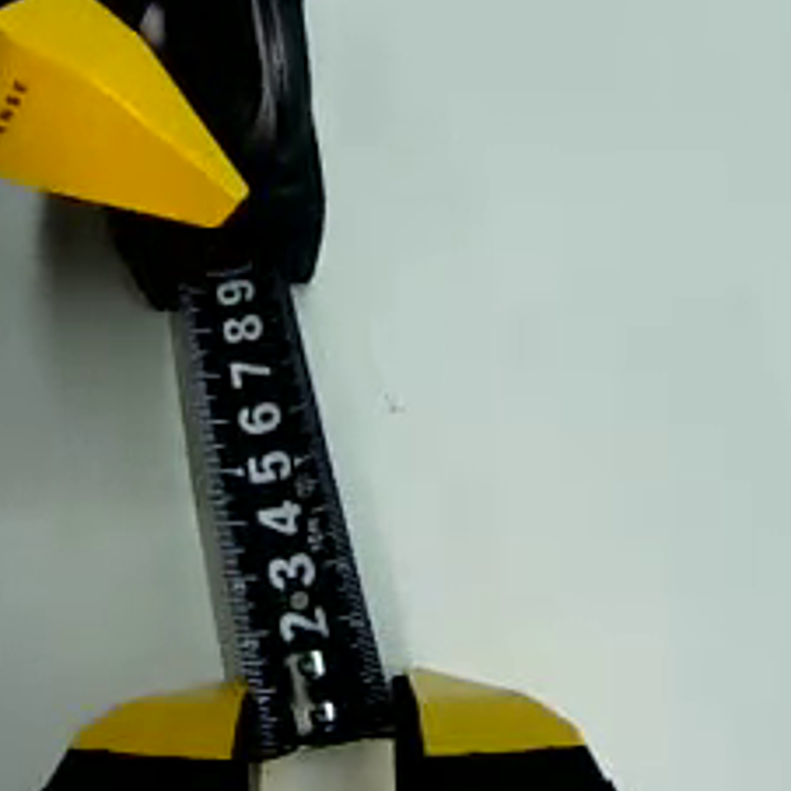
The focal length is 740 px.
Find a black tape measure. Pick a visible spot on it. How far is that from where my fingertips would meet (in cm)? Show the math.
Where the fingertips would meet: at (325, 672), depth ≈ 12.5 cm
Black tape measure: at (295, 617), depth ≈ 11.9 cm
Forward = object depth - fingertip depth = 11.9 - 12.5 = -0.6 cm
Right of the fingertips ≈ -0.5 cm
Down from the fingertips ≈ -1.4 cm
Distance = √(forward² + right² + down²) = √((-0.6)² + (-0.5)² + (-1.4)²) = 1.6 cm
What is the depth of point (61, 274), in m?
0.173
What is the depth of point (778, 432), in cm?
14.4
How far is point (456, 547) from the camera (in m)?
0.138
